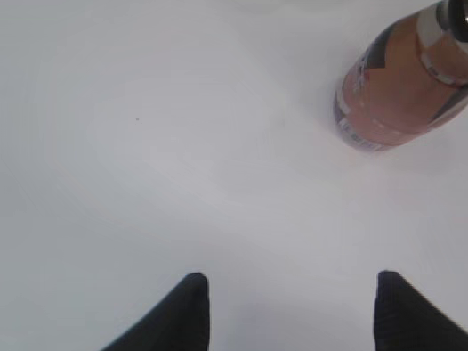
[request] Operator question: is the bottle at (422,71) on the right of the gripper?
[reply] yes
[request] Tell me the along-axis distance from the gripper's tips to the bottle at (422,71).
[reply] 89 mm
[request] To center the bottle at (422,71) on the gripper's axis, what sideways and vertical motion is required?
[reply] right by 55 mm and up by 52 mm
